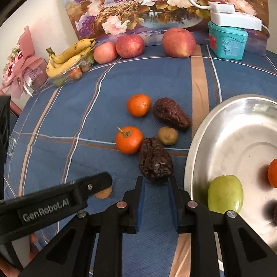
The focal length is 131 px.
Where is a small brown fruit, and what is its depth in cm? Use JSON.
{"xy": [167, 135], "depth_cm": 15.4}
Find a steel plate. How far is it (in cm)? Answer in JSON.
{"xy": [251, 136], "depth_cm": 14.6}
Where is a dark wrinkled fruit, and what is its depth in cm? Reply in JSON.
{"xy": [155, 160], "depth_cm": 13.4}
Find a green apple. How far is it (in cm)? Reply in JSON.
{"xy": [225, 194], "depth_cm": 10.3}
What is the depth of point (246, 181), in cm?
12.9
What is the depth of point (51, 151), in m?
0.214
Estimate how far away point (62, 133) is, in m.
0.225
